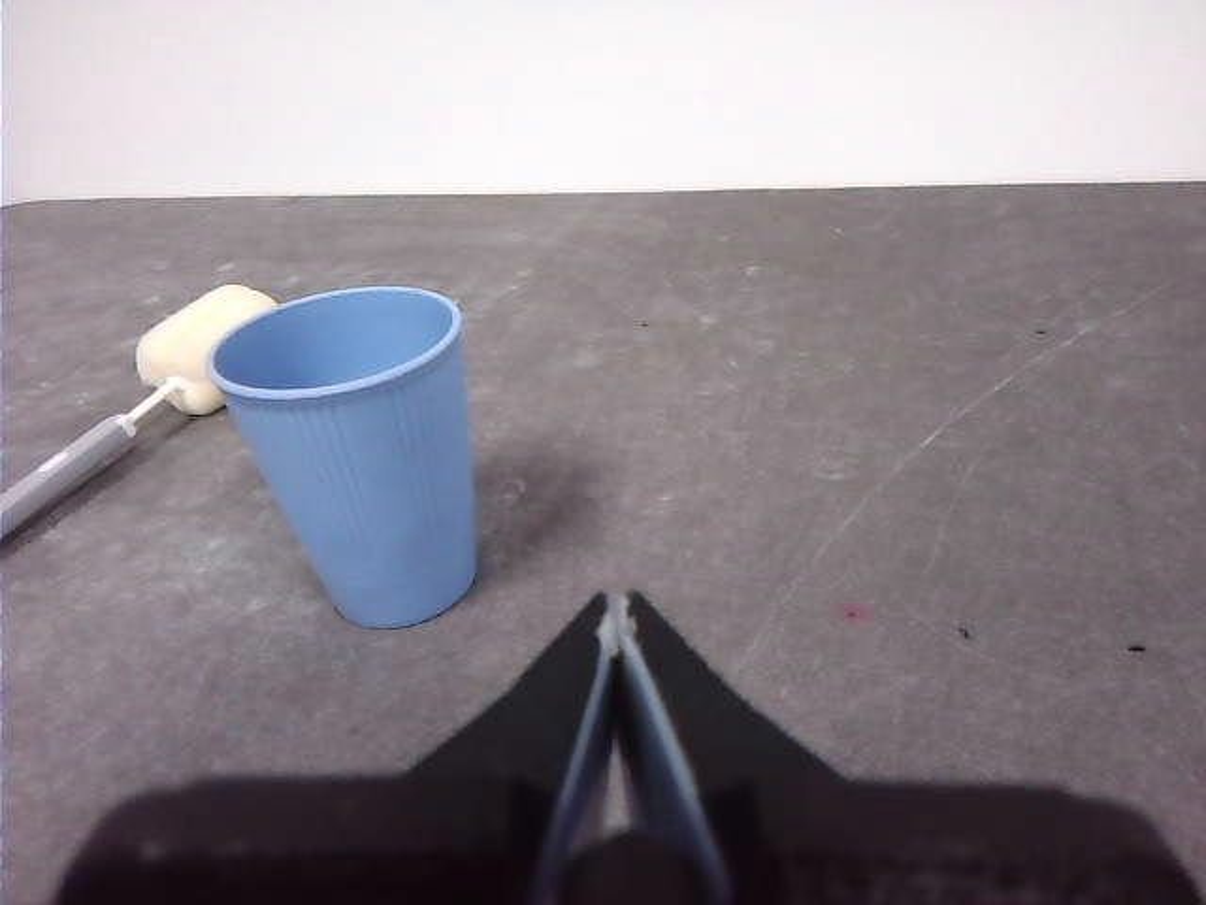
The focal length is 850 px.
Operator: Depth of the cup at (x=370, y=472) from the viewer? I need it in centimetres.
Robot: Close to 27 cm.
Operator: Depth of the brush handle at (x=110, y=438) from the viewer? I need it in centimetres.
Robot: Close to 41 cm.
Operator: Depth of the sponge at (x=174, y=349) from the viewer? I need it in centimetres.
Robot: Close to 45 cm.
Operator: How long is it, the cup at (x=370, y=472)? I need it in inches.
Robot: It's about 5 in long.
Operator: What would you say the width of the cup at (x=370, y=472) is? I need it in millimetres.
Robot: Just about 69 mm.
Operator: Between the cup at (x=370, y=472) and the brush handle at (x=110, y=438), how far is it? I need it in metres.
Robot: Best guess: 0.22 m.
